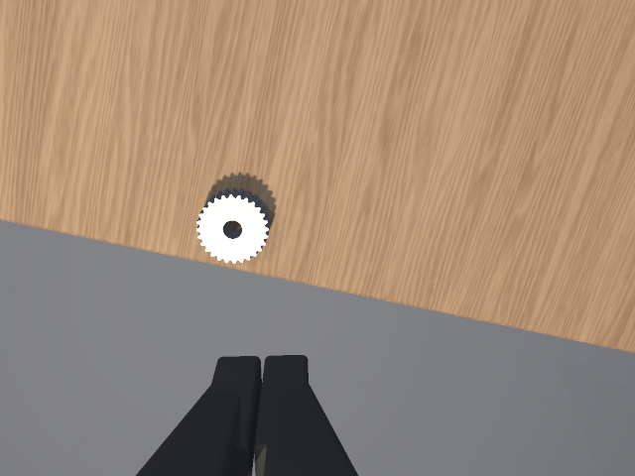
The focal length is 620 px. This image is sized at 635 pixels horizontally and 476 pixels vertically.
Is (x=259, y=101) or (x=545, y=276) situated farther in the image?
(x=545, y=276)

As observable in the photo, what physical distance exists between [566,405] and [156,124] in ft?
4.631

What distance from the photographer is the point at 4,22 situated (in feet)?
1.112

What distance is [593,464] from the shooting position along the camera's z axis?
5.077ft

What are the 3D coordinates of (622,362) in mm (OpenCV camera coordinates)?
(721, 294, 1461)

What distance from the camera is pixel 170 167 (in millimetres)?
365

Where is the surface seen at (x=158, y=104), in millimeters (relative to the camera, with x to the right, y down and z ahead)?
(-91, -76, 354)

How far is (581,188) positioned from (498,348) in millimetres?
1139

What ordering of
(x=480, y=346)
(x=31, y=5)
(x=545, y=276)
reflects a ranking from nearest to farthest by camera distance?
(x=31, y=5)
(x=545, y=276)
(x=480, y=346)

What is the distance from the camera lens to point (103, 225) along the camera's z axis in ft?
1.230

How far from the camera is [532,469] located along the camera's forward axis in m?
1.548

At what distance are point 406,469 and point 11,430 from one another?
3.165ft

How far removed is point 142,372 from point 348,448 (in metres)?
0.532

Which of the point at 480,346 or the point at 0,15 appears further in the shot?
the point at 480,346

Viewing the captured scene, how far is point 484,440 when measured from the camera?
4.987 ft

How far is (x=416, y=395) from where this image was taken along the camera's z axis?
1478mm

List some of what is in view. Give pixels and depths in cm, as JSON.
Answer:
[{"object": "gear", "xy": [228, 237], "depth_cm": 36.1}]

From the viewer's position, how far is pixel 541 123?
36.1 cm
